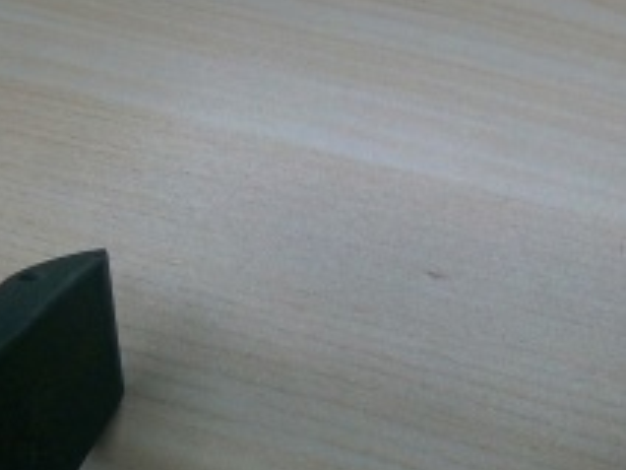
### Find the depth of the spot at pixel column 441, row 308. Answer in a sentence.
The photo places the spot at pixel column 441, row 308 at a depth of 8.8 centimeters.

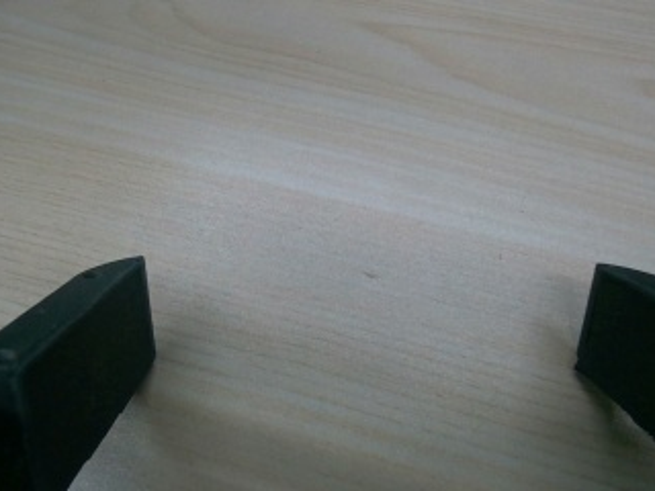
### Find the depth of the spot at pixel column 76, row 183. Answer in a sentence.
The photo places the spot at pixel column 76, row 183 at a depth of 10.0 centimeters.

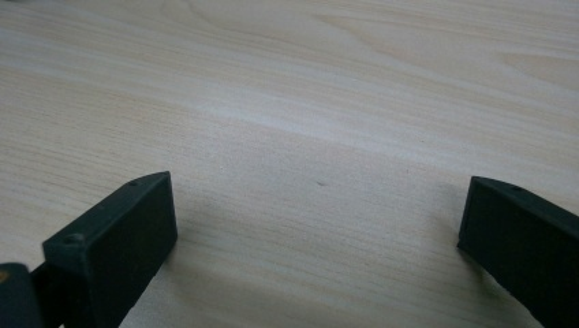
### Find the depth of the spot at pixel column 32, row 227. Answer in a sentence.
The photo places the spot at pixel column 32, row 227 at a depth of 8.4 centimeters.

